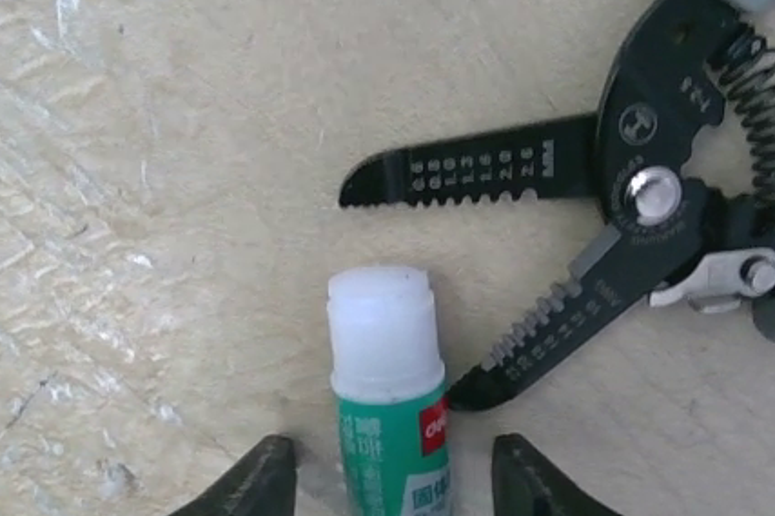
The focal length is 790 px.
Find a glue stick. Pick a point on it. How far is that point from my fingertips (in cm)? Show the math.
Where the fingertips would meet: at (391, 504), depth ≈ 14.8 cm
Glue stick: at (389, 367), depth ≈ 13.0 cm
Forward = object depth - fingertip depth = 13.0 - 14.8 = -1.8 cm
Right of the fingertips ≈ 0.0 cm
Down from the fingertips ≈ -2.6 cm
Straight-line distance = √(forward² + right² + down²) = √((-1.8)² + 0.0² + (-2.6)²) = 3.2 cm
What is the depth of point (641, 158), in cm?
12.3
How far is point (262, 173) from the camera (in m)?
0.13
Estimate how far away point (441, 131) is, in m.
0.13
